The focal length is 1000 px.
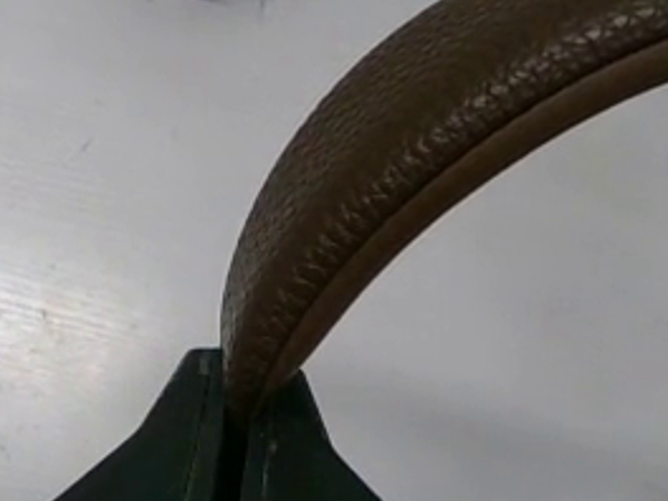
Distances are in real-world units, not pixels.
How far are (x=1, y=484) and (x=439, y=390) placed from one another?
0.249m

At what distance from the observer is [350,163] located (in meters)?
0.107

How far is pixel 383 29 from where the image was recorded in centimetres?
60.9

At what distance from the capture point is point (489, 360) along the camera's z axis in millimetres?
591

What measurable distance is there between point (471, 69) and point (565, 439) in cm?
52.2

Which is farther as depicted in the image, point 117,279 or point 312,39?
point 312,39

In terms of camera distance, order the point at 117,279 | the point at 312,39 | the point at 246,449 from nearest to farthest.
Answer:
the point at 246,449, the point at 117,279, the point at 312,39

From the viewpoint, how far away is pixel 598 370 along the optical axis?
60.7 cm

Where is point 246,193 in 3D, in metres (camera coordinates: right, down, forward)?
(-0.051, -0.032, 0.571)

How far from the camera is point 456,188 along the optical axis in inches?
4.13

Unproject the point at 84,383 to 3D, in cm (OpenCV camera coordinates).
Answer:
(-13.5, 7.2, 53.2)

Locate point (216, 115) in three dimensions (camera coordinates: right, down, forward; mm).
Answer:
(-68, -78, 574)

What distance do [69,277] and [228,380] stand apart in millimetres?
439

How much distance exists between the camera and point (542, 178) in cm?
62.0

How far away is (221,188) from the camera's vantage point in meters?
0.568

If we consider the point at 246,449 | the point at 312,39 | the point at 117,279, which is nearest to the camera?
the point at 246,449

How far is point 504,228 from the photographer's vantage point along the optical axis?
60.7cm

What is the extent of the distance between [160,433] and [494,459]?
1.627 ft

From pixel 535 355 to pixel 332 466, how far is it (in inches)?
20.28

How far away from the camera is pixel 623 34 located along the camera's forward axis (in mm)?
100

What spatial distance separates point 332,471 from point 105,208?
0.471m
